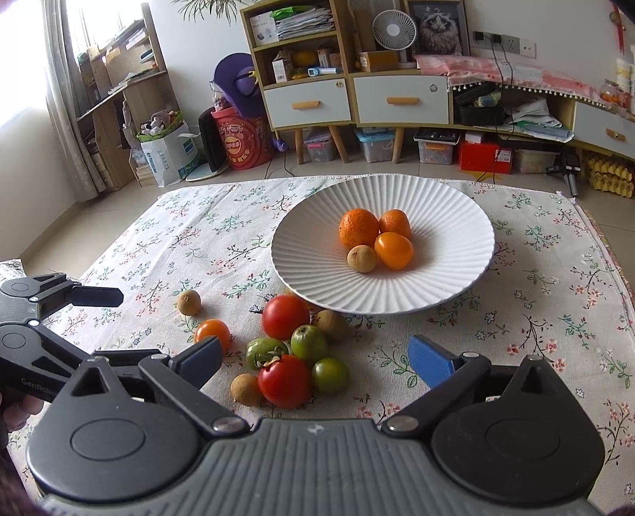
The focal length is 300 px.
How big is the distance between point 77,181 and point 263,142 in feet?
5.400

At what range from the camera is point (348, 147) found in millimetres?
1257

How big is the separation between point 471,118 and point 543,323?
40.06 inches

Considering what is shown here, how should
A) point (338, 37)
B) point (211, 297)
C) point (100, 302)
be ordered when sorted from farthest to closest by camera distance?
point (338, 37) > point (211, 297) > point (100, 302)

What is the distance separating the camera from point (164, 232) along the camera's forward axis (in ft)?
1.416

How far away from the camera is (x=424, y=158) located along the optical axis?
112.9 centimetres

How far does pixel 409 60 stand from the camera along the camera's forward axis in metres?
0.956

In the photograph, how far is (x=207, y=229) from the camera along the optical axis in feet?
1.330

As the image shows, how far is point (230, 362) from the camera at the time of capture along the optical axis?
9.15 inches

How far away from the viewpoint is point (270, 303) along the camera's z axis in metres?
0.237

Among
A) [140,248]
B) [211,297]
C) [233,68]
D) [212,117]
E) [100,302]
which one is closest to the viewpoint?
[100,302]

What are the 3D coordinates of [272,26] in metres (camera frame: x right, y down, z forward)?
(-0.174, -0.990, 0.890)

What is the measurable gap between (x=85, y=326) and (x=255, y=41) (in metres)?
1.230

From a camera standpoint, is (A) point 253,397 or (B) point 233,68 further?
(B) point 233,68

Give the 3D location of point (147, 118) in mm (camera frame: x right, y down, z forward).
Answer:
(-1040, -938, 1447)

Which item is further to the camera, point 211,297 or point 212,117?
point 212,117

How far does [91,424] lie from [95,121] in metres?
2.420

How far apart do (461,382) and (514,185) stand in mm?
1186

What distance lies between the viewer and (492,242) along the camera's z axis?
0.218 meters

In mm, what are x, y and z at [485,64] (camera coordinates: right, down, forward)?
(639, -771, 766)

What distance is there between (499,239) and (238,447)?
0.321m

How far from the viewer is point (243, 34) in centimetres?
108.7

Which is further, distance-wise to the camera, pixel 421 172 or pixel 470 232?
pixel 421 172
